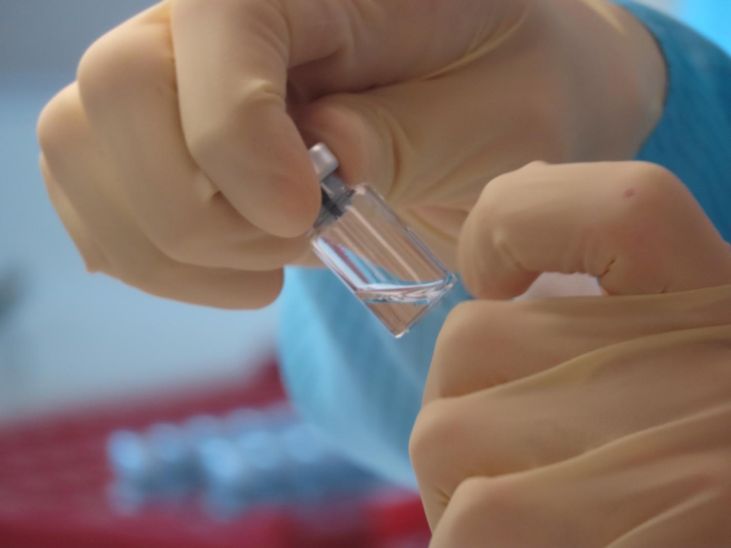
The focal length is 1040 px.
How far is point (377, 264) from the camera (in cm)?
17.5
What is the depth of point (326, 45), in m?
0.178
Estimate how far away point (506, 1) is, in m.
0.191
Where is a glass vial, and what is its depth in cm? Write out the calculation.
Pixel: (374, 250)
Opposite edges: (310, 149), (422, 315)
Size in the image = √((422 - 310)² + (315 - 149)²) = 200 px
Real size ≈ 3.4 cm
Depth = focal length · real size / size in the image = 1040 · 3.4 / 200 = 17.7 cm
